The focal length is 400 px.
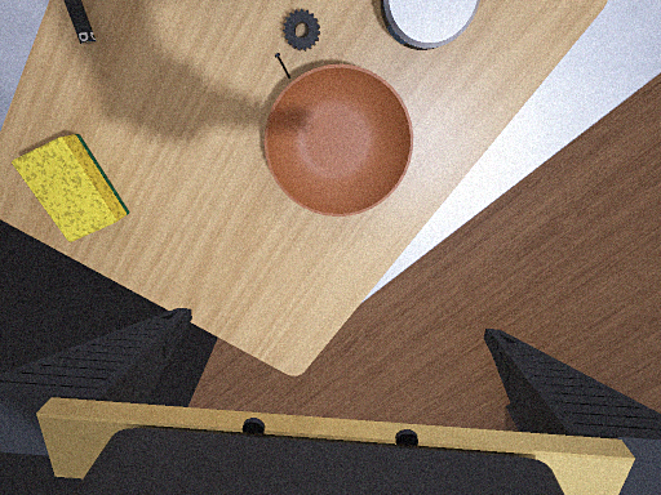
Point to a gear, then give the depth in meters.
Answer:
[294,22], 0.373 meters

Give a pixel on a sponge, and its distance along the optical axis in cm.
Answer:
(71, 186), 41.3 cm

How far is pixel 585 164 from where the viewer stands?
3.799 ft

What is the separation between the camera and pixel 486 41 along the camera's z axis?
394 mm

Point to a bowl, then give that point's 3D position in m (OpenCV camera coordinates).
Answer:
(338, 139), at (0.009, -0.113, 0.424)

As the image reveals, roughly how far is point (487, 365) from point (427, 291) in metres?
0.376

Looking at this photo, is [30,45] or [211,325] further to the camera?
[211,325]

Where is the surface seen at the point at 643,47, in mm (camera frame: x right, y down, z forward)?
(307, -197, 396)

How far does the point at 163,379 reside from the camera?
712mm

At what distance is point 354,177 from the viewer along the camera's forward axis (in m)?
0.439

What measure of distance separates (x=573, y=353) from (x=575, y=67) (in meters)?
1.293

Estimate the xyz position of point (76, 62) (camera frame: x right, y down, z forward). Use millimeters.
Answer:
(-250, -183, 399)

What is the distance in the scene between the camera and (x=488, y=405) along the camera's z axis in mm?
1492

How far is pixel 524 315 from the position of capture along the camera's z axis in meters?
1.347

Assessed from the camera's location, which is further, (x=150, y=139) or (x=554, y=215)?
(x=554, y=215)

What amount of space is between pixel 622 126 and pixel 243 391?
145.4 centimetres

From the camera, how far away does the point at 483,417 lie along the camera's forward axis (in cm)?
151.3

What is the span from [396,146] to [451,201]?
9.4 cm

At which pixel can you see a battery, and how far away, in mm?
(80,21), 374 mm

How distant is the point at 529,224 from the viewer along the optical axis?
122.7cm

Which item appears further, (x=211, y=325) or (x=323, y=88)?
(x=211, y=325)
